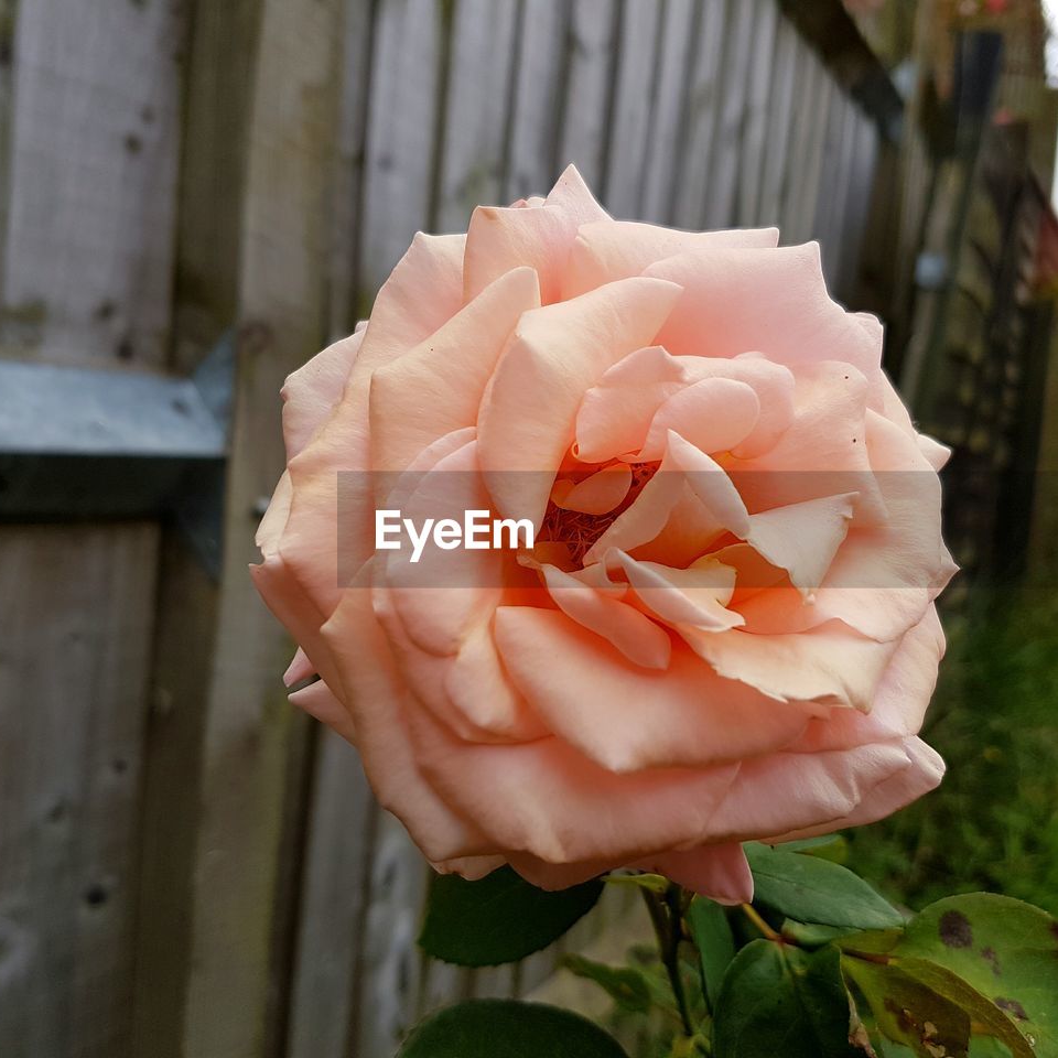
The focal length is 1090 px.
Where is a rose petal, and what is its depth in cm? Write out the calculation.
Position in the image: (637, 700)
Endpoints: (501, 655), (786, 745)
Size in the image = sqrt((786 - 501)^2 + (745 - 655)^2) = 299 px
Real size ≈ 3.9 cm
Distance from the camera = focal length * real size / size in the image = 1090 * 3.9 / 299 = 14.2 cm
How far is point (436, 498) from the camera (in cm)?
14.6
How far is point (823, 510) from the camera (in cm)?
15.5
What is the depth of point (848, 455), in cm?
15.8
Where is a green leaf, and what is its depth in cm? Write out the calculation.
Position in the image: (498, 917)
Endpoints: (422, 927), (597, 900)
Size in the image = sqrt((597 - 422)^2 + (927 - 900)^2) = 177 px
Real size ≈ 3.2 cm
Distance from the camera = focal length * real size / size in the image = 1090 * 3.2 / 177 = 19.7 cm
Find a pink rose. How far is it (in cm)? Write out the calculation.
Position in the image: (638, 563)
Endpoints: (396, 270), (830, 829)
Size in the image = sqrt((830 - 396)^2 + (829 - 270)^2) = 708 px
Real size ≈ 9.8 cm
Distance from the camera = focal length * real size / size in the image = 1090 * 9.8 / 708 = 15.1 cm
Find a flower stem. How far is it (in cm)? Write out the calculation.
Position in the image: (670, 942)
Endpoints: (662, 893), (686, 1036)
Size in the image = sqrt((686 - 662)^2 + (1036 - 893)^2) = 145 px
Real size ≈ 2.7 cm
Distance from the camera = focal length * real size / size in the image = 1090 * 2.7 / 145 = 20.3 cm
